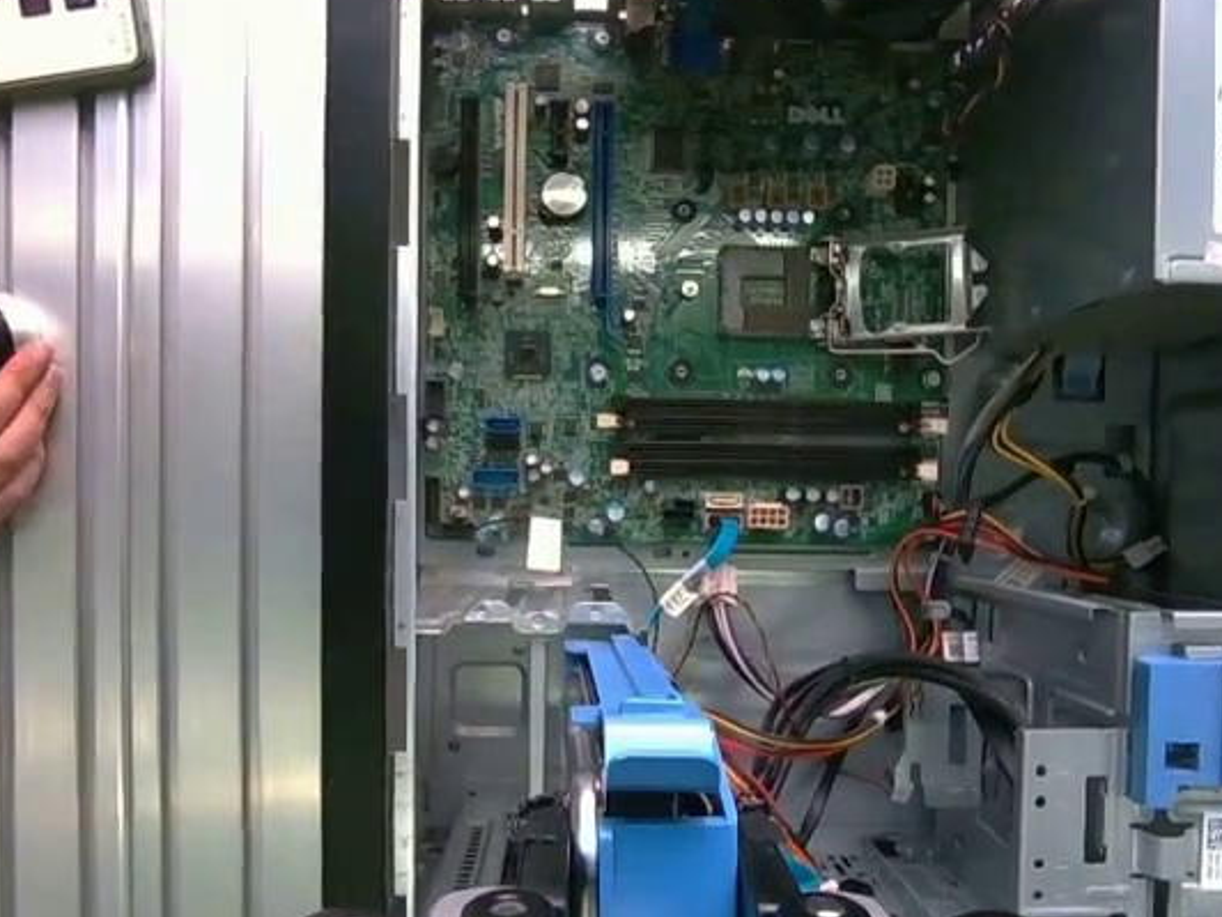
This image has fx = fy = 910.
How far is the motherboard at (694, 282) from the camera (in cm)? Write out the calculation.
Physical size ≈ 23.4 cm
Edge pixels: (690, 542), (699, 27)
Size in pixels = √((699 − 690)² + (542 − 27)²) = 515 px
Depth = focal length × physical size ÷ size in pixels = 910 × 23.4 ÷ 515 = 41.3 cm
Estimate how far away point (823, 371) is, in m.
0.428
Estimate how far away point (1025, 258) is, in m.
0.370
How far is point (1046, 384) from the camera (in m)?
0.440
